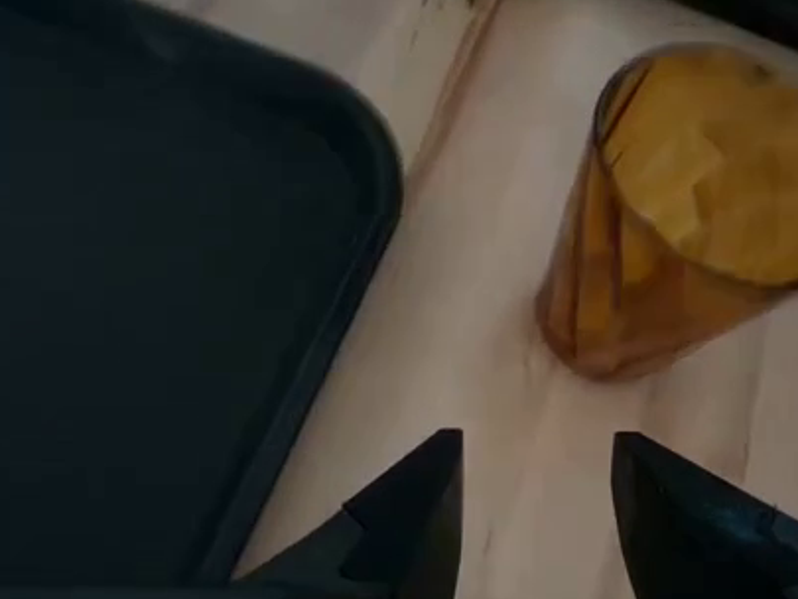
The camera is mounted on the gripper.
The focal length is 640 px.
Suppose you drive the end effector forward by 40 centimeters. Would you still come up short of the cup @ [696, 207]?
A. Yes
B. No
B
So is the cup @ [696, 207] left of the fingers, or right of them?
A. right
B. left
A
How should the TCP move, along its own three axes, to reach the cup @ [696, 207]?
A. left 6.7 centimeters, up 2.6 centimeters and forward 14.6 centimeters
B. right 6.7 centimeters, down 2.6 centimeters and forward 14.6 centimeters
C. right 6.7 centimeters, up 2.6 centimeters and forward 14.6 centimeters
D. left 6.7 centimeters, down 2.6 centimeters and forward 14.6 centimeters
C
